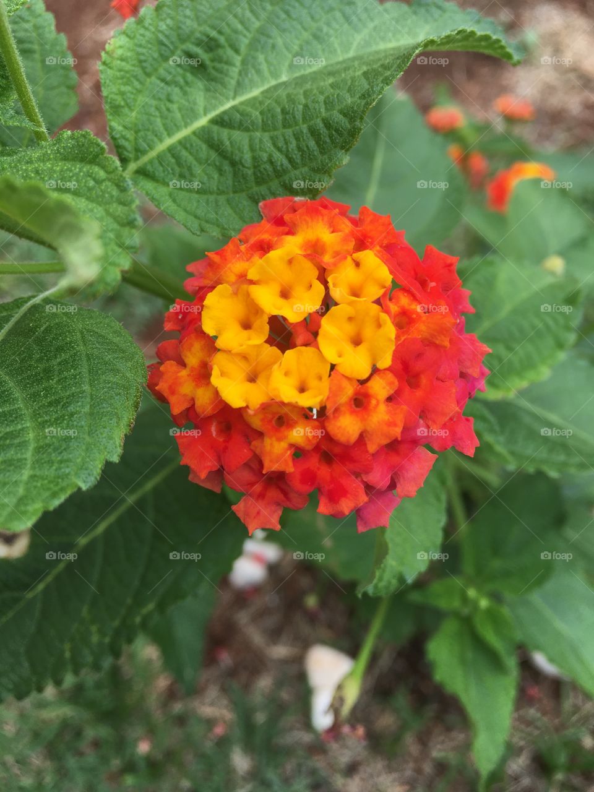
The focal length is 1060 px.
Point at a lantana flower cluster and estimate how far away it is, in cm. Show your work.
Pixel: (320, 364)
Opposite edges: (189, 476), (446, 255)
Apparent span = sqrt((446 - 189)^2 + (476 - 255)^2) = 339 px
Actual span: about 4.1 cm
Depth = focal length * actual span / apparent span = 1060 * 4.1 / 339 = 12.8 cm
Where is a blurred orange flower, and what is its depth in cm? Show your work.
Pixel: (511, 180)
Opposite edges: (487, 198), (544, 164)
Apparent span = sqrt((544 - 487)^2 + (198 - 164)^2) = 66 px
Actual span: about 1.5 cm
Depth = focal length * actual span / apparent span = 1060 * 1.5 / 66 = 24.1 cm
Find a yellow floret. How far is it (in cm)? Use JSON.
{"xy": [357, 338], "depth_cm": 12.8}
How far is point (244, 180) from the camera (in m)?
0.139
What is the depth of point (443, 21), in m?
0.145
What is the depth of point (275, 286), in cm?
12.9
